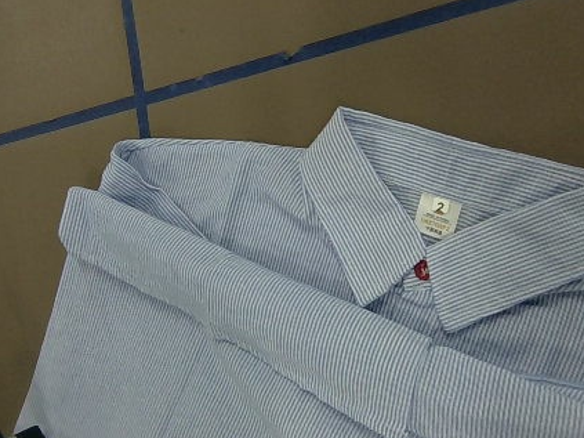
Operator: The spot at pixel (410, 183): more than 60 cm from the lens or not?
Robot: Nope.
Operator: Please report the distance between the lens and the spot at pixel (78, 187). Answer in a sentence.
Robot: The estimated depth of the spot at pixel (78, 187) from the camera is 47.4 cm.
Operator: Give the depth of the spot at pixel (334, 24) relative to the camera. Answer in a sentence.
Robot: The distance from the camera to the spot at pixel (334, 24) is 41.3 cm.
